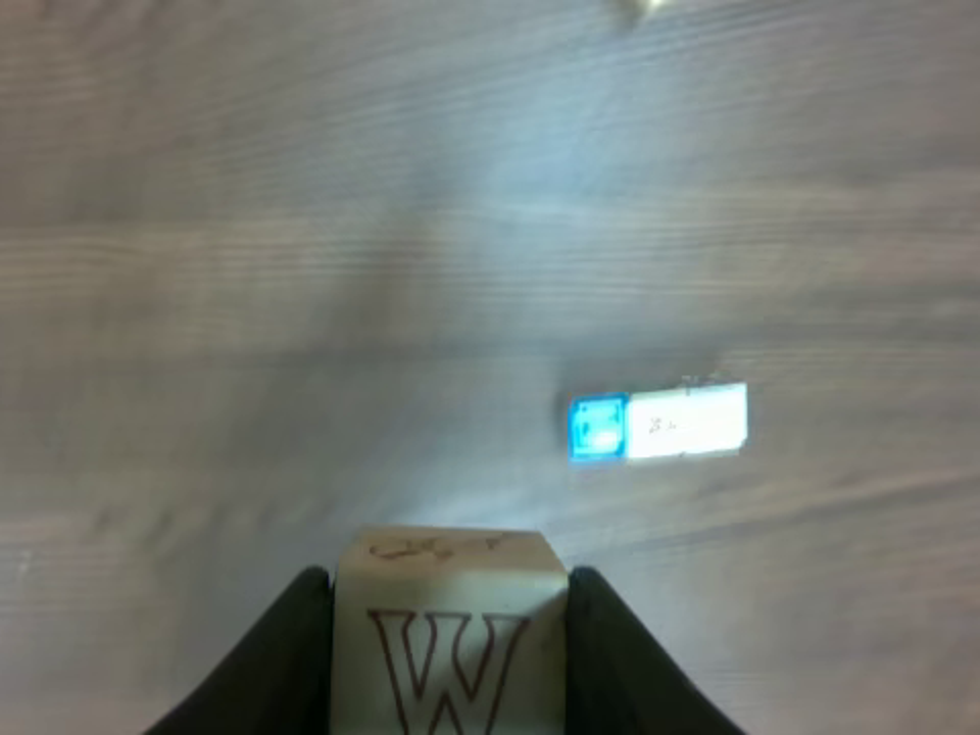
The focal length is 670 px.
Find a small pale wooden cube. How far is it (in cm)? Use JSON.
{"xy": [452, 593], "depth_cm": 8.3}
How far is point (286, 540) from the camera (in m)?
0.389
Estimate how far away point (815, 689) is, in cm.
40.5
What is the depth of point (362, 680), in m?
0.083
